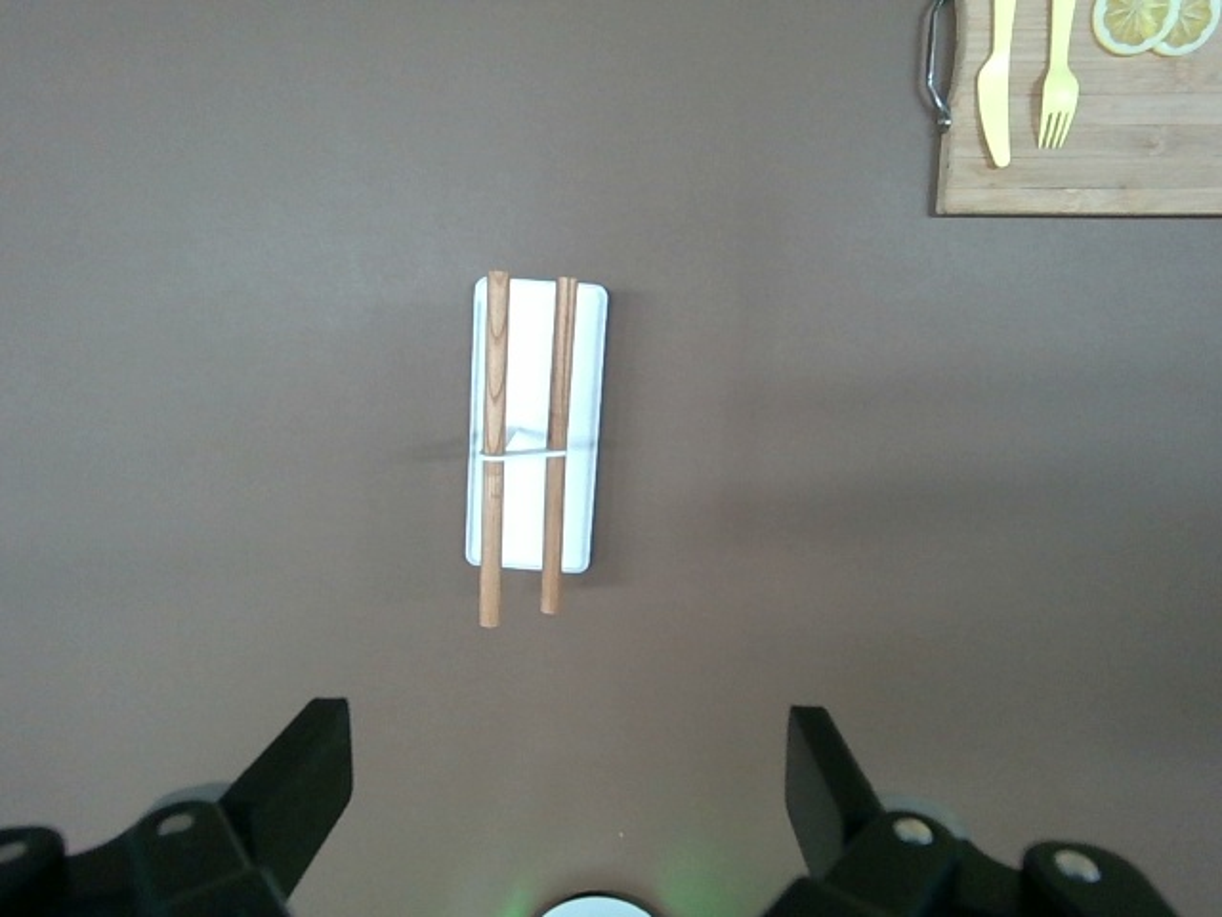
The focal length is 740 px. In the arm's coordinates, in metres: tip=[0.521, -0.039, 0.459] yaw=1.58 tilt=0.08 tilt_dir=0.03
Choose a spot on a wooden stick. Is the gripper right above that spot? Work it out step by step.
Wooden stick: pixel (566, 287)
Where the gripper would land: (603, 451)
Error right in the image ~ -0.020 m
Error up in the image ~ 0.126 m
Image right, in the arm's axes = (cos(yaw), sin(yaw)) = (cos(1.58), sin(1.58)) = (-0.009, 1.000)
Image up, in the arm's axes = (-sin(yaw), cos(yaw)) = (-1.000, -0.009)
Move = error right * image right + error up * image up = -0.020 * (-0.009, 1.000) + 0.126 * (-1.000, -0.009) = (-0.126, -0.021) m
Goal = tip + move = (0.521, -0.039) + (-0.126, -0.021) = (0.395, -0.060) m
Distance to move = sqrt((-0.126)**2 + (-0.021)**2) = 0.128 m
Lined up (within 0.02 m)? 0.128 >= 0.02, so no
